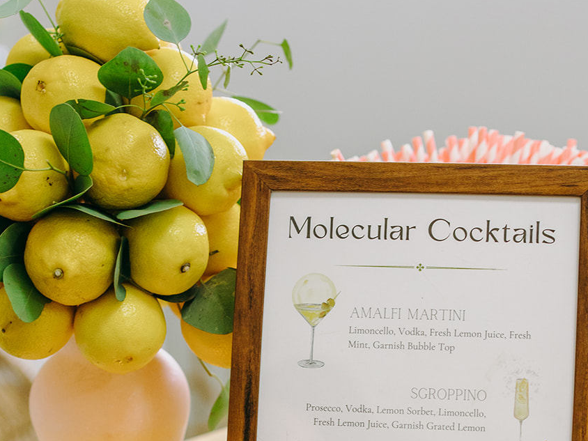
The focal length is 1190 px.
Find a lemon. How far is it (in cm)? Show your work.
Location: (105, 19)
Edges: (56, 12), (156, 35)
Size in pixels = sqrt((156 - 56)^2 + (35 - 12)^2) = 103 px
Real size ≈ 6.8 cm
Distance = focal length * real size / size in pixels = 1190 * 6.8 / 103 = 78.6 cm
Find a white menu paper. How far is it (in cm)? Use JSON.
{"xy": [418, 392], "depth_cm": 76.2}
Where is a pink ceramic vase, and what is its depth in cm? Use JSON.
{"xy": [107, 421], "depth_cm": 85.0}
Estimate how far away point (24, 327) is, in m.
0.784
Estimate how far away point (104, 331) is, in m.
0.770
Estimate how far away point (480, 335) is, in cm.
76.1
